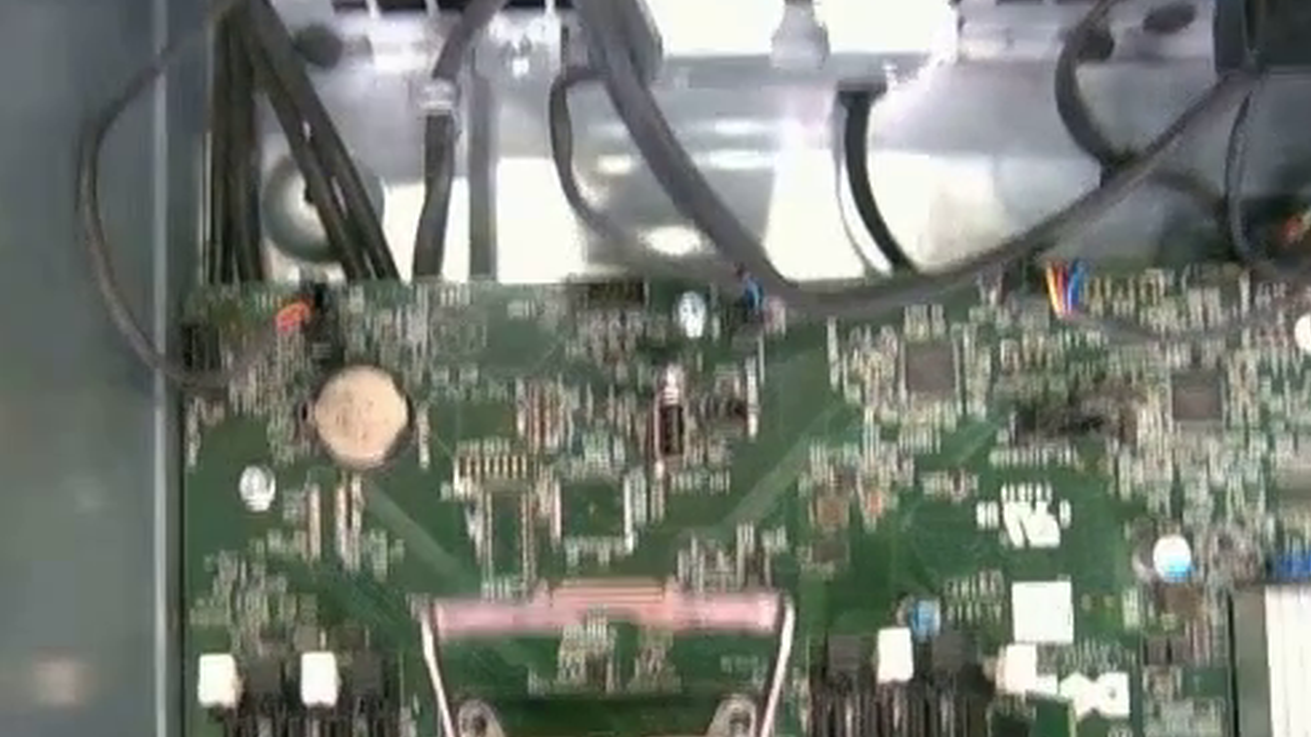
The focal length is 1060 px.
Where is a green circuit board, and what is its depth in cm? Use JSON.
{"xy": [970, 476], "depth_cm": 22.8}
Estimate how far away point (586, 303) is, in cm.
23.0
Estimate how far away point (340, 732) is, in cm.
22.1
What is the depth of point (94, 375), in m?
0.195
